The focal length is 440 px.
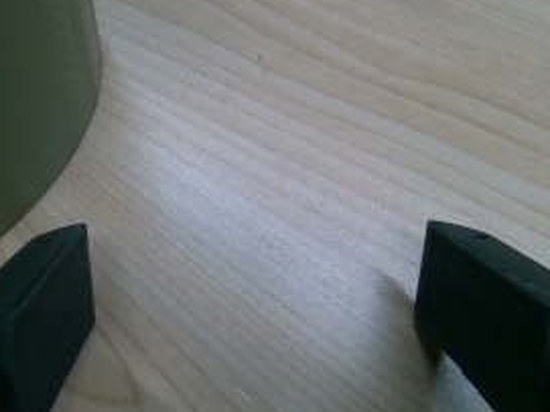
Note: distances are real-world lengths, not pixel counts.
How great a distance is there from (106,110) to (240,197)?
0.167 feet

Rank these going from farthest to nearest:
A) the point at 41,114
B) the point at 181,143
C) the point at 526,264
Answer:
1. the point at 181,143
2. the point at 41,114
3. the point at 526,264

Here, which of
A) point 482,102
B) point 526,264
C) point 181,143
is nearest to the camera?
point 526,264

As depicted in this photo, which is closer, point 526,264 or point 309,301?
point 526,264

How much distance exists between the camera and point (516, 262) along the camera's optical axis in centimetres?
7.5

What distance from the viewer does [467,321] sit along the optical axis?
0.257 ft

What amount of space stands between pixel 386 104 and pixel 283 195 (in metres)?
0.048

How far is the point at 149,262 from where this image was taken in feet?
0.347

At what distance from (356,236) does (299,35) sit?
7.8cm

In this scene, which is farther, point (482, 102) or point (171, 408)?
point (482, 102)

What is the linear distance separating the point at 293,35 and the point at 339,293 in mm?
93

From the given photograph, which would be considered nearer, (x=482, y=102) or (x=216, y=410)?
(x=216, y=410)

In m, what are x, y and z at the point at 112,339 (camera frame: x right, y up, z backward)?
(-0.037, -0.030, -0.095)

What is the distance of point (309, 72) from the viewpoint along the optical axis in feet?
0.479

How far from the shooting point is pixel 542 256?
120 mm

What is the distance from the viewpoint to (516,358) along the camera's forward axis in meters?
0.069

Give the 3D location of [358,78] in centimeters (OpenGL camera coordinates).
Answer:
(2.6, 4.1, -14.6)

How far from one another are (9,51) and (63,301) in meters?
0.051

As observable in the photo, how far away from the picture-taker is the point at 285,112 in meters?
0.136

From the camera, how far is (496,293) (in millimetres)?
72

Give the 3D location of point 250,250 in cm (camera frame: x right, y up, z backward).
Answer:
(-0.6, -1.1, -11.1)

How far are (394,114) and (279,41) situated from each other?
0.046 meters

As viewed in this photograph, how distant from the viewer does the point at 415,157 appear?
0.132 meters
